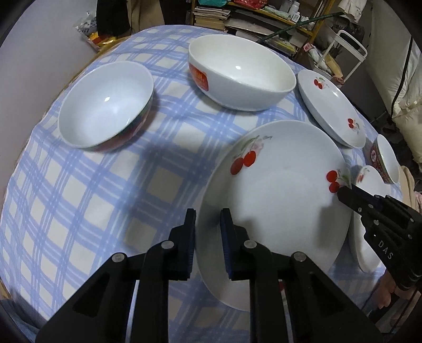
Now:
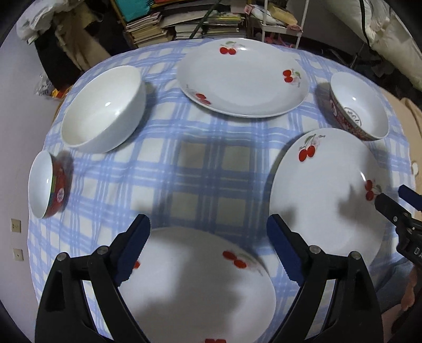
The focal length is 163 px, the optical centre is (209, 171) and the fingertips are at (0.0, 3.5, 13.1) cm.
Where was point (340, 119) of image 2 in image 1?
[376, 164]
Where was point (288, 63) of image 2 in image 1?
[352, 114]
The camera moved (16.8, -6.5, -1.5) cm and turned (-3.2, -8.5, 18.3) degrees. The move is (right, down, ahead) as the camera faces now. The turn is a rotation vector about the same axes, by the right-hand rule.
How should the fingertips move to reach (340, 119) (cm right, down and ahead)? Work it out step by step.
Same point in image 1: (376, 164)
Lens distortion: too large to triangulate
Depth by eye: about 15.5 cm
Right of the camera: about 17.4 cm
Down from the camera: about -6.9 cm
Offset = (right, down, depth) - fingertips = (17.4, -6.9, 15.5) - (0.0, 3.5, 13.1) = (17.4, -10.4, 2.4) cm
Between the fingers? no
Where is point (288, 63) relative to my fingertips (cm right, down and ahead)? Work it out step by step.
Same point in image 1: (352, 114)
Lens distortion: too large to triangulate
Depth by eye: about 20.3 cm
Right of the camera: about 13.1 cm
Down from the camera: about -17.9 cm
Offset = (right, down, depth) - fingertips = (13.1, -17.9, 20.3) - (0.0, 3.5, 13.1) = (13.1, -21.4, 7.2) cm
Between the fingers? no
